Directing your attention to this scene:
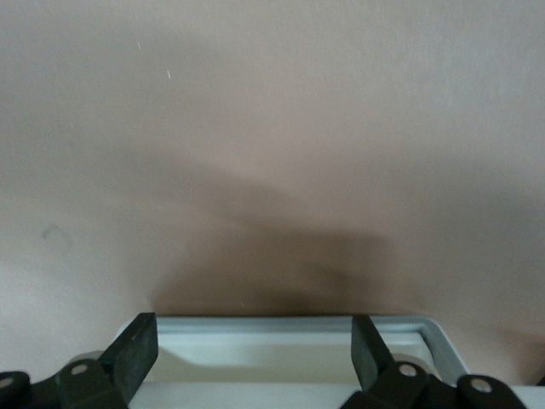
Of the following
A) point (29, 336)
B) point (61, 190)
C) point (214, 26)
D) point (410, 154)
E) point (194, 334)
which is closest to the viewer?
point (214, 26)

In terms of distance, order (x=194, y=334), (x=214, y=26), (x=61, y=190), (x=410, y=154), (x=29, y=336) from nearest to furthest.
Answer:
1. (x=214, y=26)
2. (x=410, y=154)
3. (x=61, y=190)
4. (x=194, y=334)
5. (x=29, y=336)

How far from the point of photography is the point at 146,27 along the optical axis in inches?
8.32

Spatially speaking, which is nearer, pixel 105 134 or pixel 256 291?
pixel 105 134

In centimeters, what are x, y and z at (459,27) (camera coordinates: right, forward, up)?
(11.5, 20.4, 11.2)

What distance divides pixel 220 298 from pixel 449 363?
19.3 cm

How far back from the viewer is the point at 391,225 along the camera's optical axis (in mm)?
263

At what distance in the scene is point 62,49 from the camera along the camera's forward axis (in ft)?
0.72

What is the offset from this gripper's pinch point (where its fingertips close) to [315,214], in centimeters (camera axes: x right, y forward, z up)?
(4.2, 9.8, 5.7)

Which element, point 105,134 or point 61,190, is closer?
point 105,134

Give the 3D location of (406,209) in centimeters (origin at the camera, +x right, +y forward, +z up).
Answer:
(10.2, 25.7, -0.1)

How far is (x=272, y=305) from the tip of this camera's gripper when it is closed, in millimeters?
141

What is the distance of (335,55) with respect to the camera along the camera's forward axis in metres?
0.21

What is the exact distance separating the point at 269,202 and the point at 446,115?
140 mm

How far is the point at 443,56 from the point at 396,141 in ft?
0.20

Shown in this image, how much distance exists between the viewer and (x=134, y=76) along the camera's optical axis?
224 mm

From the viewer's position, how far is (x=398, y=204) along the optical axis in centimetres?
25.5

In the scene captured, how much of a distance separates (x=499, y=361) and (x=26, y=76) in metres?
0.47

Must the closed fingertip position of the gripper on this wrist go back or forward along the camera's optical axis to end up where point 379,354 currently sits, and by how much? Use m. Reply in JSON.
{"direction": "back", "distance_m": 0.047}

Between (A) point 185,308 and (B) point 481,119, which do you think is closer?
(B) point 481,119

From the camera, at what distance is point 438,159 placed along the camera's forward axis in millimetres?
239

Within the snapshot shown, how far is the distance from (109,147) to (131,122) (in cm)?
2.8

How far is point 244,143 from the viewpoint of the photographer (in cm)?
24.0

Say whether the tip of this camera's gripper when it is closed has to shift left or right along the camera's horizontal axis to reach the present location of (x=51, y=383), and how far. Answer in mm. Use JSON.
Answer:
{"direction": "left", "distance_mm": 60}

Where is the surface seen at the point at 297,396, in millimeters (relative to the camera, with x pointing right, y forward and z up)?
(12, 178, -102)

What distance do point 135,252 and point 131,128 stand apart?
108mm

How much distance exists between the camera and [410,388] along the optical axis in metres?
0.10
